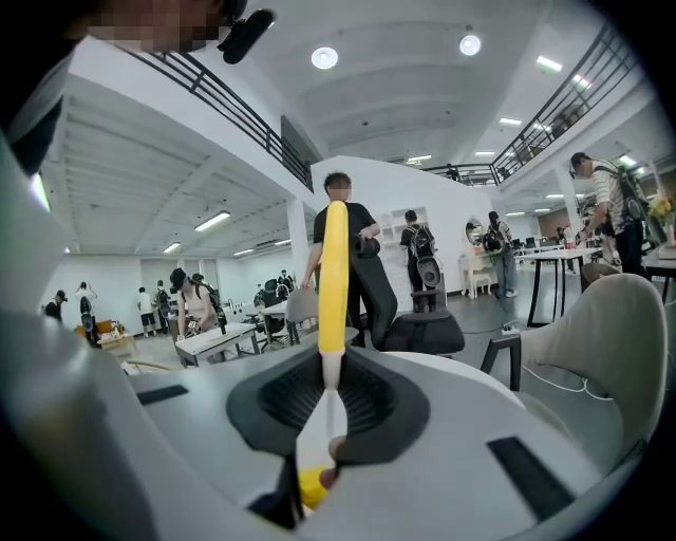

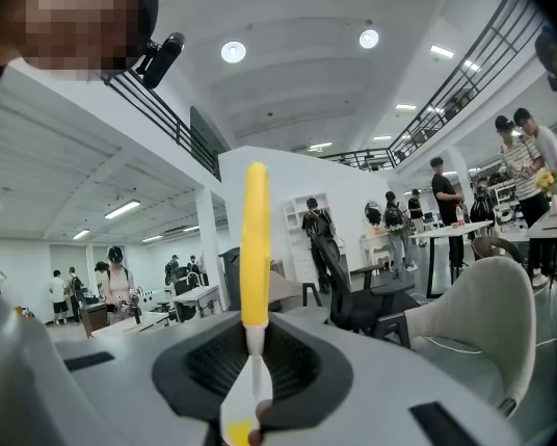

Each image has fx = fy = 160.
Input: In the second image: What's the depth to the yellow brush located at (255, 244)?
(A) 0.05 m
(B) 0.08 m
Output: B
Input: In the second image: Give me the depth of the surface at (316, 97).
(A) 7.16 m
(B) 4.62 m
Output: B
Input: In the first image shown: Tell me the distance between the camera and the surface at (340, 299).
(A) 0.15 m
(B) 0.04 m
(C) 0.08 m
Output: C
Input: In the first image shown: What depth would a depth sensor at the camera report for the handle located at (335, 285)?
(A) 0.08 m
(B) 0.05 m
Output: A
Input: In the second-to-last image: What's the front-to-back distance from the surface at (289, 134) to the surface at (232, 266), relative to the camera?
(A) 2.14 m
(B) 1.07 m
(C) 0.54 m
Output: A
